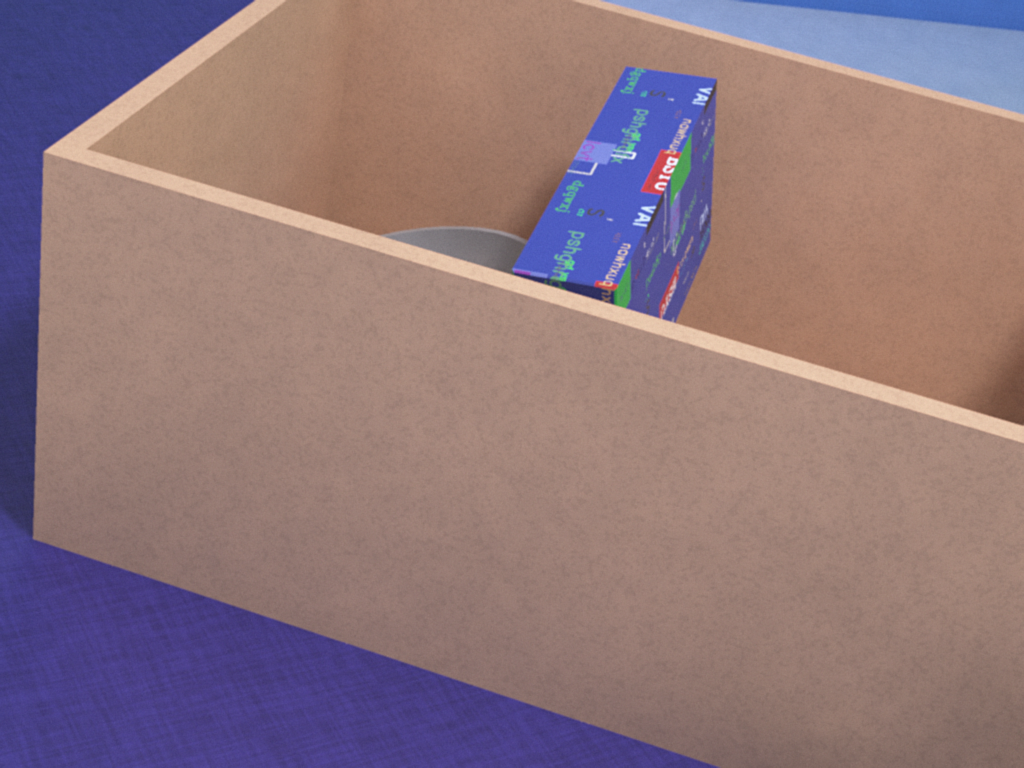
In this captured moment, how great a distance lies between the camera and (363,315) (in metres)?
0.556

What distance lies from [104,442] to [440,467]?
0.133 meters

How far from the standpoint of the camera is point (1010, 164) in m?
0.766

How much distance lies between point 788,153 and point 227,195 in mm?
334

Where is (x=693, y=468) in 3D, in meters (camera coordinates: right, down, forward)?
(0.061, 0.028, 0.550)

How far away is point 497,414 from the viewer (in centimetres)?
56.1

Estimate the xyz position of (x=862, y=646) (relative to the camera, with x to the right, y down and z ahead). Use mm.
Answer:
(122, 91, 567)

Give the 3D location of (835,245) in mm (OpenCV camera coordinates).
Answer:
(160, -69, 809)

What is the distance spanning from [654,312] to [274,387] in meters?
0.195

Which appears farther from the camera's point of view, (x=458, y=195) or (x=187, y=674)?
(x=458, y=195)

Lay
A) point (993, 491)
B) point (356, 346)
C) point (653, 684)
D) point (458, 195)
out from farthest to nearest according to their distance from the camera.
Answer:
point (458, 195)
point (653, 684)
point (356, 346)
point (993, 491)

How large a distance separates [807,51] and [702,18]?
262 mm

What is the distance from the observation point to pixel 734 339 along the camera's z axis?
85.0 centimetres

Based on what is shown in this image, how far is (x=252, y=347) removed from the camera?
1.886 ft

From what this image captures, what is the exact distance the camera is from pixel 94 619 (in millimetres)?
617

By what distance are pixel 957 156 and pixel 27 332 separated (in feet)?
1.464

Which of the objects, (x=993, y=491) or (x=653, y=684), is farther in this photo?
(x=653, y=684)

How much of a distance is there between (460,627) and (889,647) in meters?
0.157

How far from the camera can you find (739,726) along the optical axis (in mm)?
599

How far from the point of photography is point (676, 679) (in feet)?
1.956

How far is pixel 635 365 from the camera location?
0.537 m

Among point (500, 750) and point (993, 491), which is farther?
point (500, 750)

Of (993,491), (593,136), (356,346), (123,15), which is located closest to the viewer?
(993,491)
